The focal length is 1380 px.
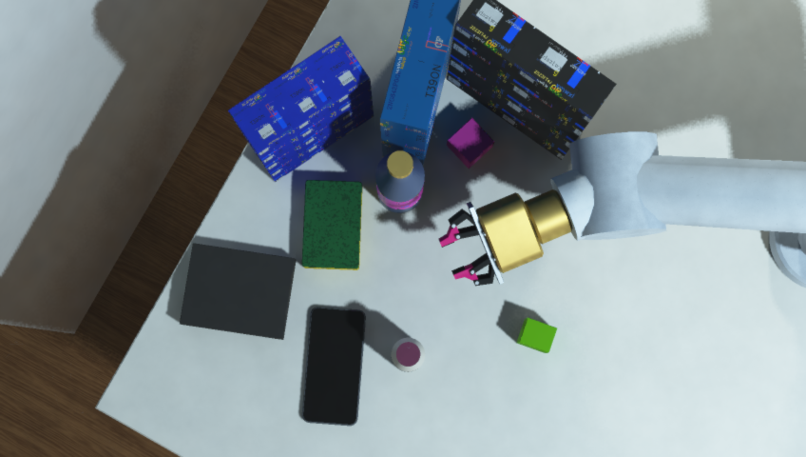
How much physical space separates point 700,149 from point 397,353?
49.4cm

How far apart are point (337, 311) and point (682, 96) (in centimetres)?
53.8

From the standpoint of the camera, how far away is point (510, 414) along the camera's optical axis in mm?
1790

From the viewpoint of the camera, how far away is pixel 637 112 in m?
1.833

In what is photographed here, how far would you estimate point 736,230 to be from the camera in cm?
181.6

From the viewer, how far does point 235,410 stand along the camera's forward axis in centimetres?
178.9

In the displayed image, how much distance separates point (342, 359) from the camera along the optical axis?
1788 millimetres

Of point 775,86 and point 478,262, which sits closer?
point 478,262

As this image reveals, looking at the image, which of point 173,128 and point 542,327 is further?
point 173,128

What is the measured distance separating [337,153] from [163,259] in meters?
0.999

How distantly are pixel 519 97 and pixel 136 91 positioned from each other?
82.5 cm

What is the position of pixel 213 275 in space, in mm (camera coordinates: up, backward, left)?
(-61, -1780, 244)

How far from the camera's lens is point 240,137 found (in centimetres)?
276.0

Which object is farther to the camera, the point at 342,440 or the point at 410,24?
the point at 342,440

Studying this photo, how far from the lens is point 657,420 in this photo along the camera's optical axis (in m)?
1.789

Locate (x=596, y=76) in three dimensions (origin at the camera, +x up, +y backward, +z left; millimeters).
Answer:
(169, -1545, -216)

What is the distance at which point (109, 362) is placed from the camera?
271.1 centimetres
